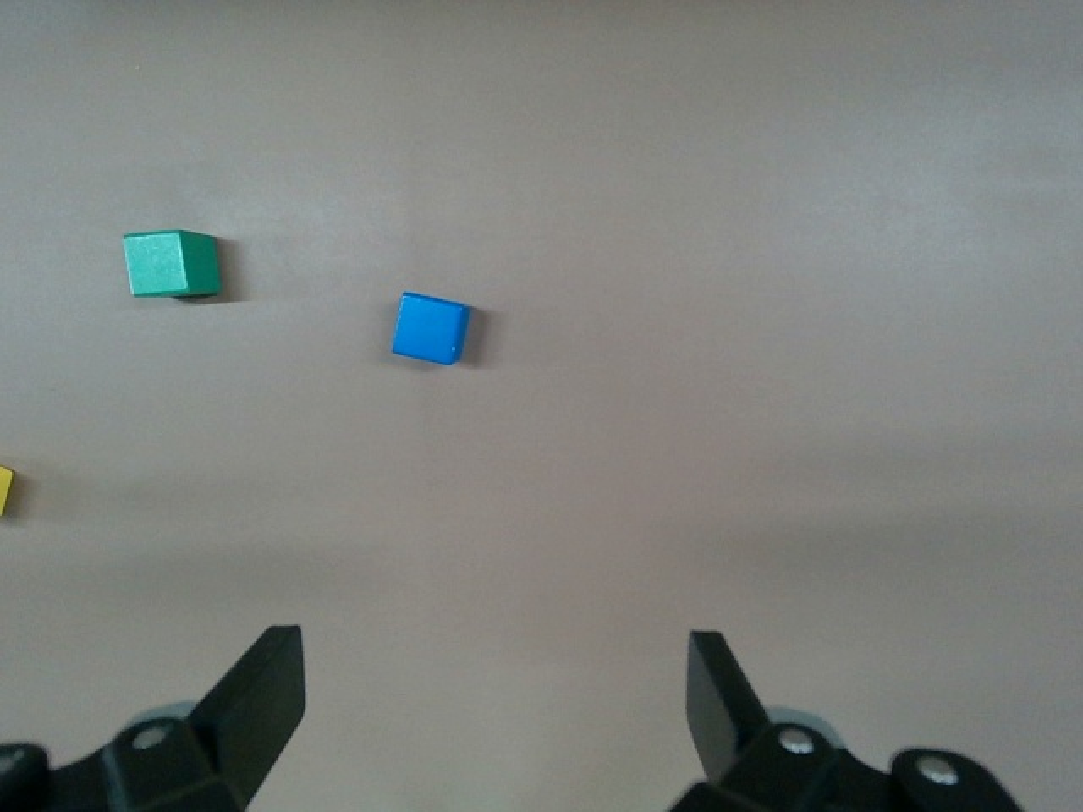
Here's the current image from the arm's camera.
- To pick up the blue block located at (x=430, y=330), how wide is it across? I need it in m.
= 0.054
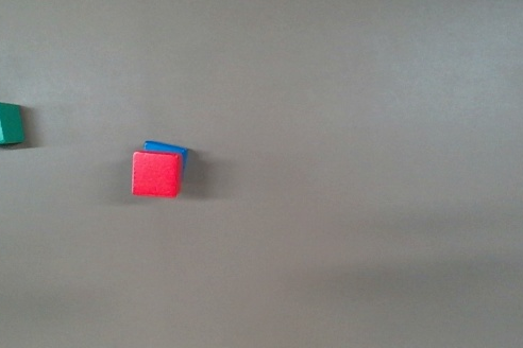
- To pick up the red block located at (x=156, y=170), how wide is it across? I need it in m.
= 0.053
